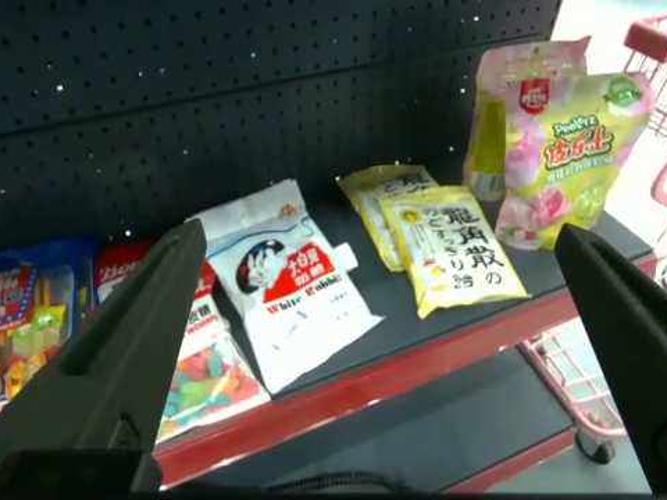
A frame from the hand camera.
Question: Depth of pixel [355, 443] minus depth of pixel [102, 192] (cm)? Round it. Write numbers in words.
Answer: Twenty-five centimetres

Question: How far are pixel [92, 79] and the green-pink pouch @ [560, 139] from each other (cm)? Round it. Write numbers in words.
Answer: Fifty centimetres

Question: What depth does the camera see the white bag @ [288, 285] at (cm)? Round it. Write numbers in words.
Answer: Forty-nine centimetres

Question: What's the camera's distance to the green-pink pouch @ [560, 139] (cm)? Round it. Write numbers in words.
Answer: Fifty centimetres

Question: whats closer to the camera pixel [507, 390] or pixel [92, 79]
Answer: Pixel [92, 79]

